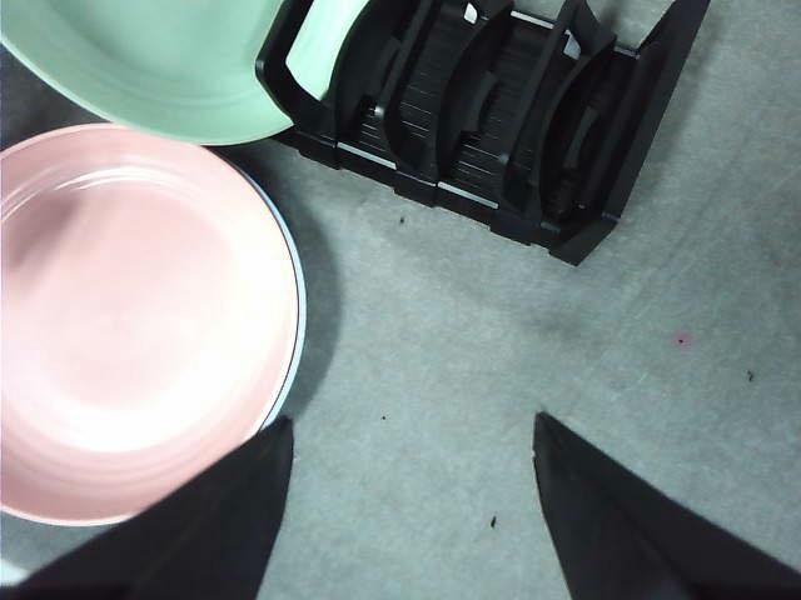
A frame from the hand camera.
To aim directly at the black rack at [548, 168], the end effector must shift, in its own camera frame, up.
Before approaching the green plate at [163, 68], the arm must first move 4.8 in left and 3.0 in up.
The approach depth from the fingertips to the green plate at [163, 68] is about 7.7 in.
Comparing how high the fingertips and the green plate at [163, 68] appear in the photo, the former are lower.
